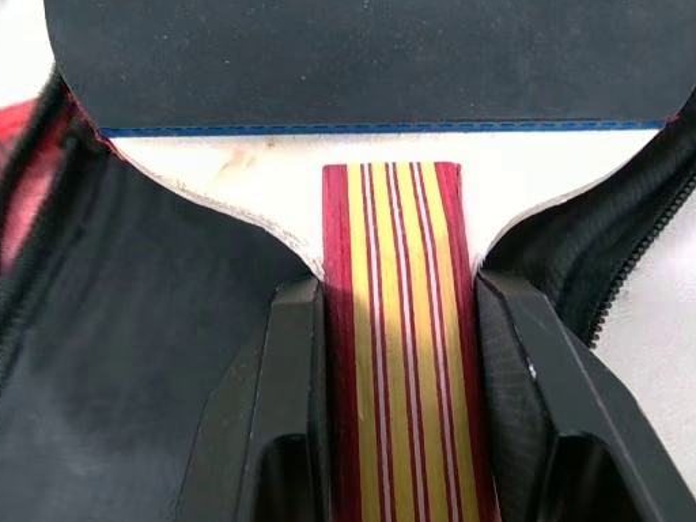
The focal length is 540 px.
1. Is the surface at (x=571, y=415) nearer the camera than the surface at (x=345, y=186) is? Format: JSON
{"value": true}
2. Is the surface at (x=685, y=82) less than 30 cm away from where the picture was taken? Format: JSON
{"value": true}
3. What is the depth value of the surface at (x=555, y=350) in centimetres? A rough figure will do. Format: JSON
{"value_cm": 7}
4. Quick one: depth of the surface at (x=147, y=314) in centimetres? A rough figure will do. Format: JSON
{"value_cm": 13}
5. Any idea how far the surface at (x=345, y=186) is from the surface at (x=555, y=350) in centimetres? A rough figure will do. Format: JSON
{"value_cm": 5}
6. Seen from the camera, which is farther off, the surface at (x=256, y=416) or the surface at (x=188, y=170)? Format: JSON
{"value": "surface at (x=188, y=170)"}
